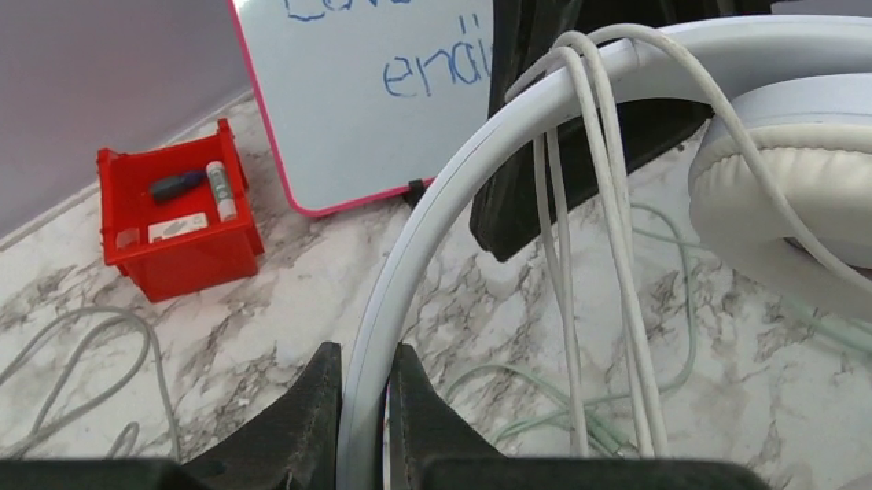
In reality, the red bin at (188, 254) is 12 centimeters wide.
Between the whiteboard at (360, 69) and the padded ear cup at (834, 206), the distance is 48 centimeters.
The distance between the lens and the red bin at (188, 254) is 50 centimeters.
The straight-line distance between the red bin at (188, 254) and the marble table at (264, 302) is 8 centimeters.
